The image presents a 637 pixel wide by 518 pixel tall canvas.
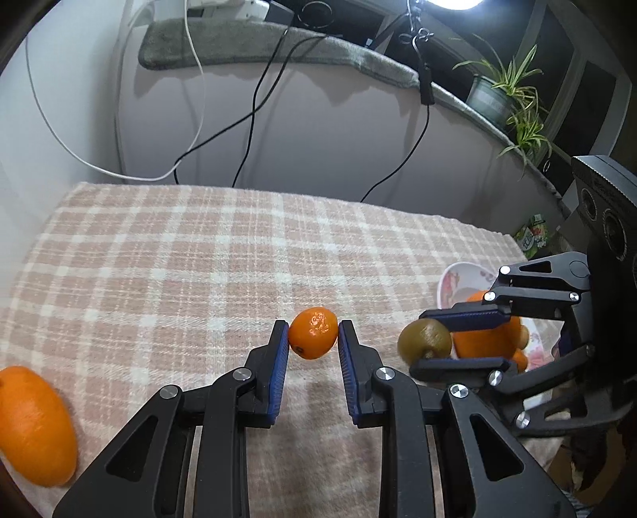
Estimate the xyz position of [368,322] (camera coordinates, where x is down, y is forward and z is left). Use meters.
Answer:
(0.045, 0.186, -0.043)

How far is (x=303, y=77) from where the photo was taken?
28.5 cm

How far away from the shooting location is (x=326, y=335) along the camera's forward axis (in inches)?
4.59

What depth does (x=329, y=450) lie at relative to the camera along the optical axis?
0.114 metres

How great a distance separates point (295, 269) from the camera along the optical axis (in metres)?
0.199

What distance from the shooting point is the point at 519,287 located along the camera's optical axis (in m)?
0.122

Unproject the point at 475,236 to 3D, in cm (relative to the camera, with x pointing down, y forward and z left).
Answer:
(-5.0, 36.7, -29.0)

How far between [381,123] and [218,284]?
0.374 meters

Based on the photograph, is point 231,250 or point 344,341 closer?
point 344,341

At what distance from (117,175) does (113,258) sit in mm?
255

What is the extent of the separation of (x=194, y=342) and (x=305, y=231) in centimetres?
14.4

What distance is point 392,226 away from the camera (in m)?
0.290

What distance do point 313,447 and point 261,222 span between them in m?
0.187

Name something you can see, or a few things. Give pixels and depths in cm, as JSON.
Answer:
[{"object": "small mandarin", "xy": [313, 333], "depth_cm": 11.5}, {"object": "checked cloth", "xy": [199, 259], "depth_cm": 17.6}]

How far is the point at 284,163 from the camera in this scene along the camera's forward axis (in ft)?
1.312

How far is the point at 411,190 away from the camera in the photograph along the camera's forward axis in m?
0.493

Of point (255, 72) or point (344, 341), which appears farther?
point (255, 72)

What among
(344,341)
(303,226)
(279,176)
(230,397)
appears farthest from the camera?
(279,176)
